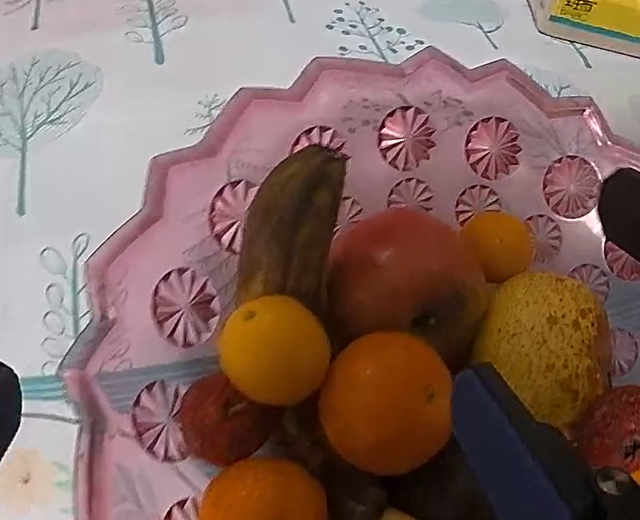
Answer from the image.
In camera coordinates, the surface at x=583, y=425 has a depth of 16.2 centimeters.
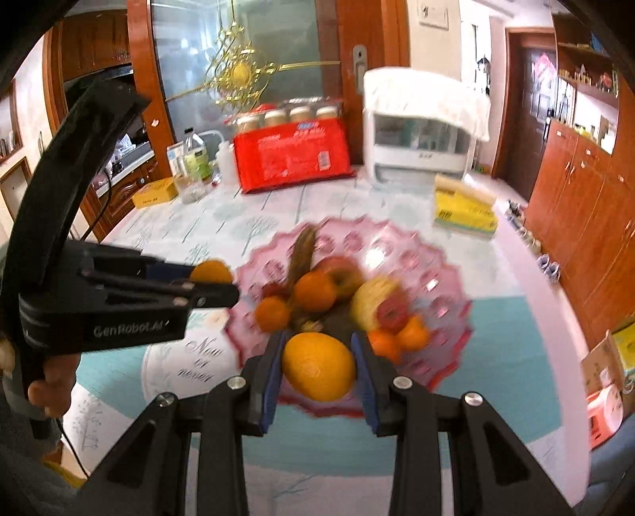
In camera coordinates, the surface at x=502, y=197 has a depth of 201.6 centimeters.
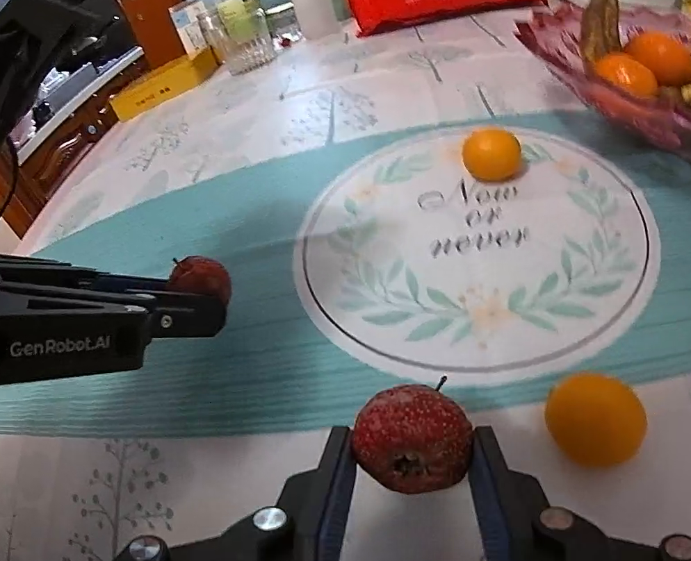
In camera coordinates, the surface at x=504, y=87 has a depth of 32.8 centimeters.
